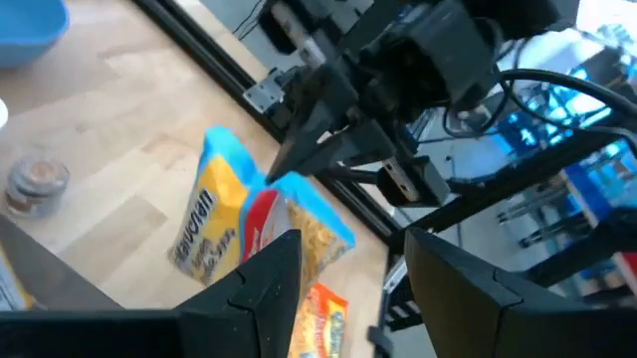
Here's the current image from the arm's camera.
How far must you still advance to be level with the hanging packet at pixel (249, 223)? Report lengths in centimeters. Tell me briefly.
7.5 cm ahead.

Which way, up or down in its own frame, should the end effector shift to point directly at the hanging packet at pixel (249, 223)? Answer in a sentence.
Move down.

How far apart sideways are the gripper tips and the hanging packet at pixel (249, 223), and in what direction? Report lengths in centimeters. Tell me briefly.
5.3 cm left, roughly.

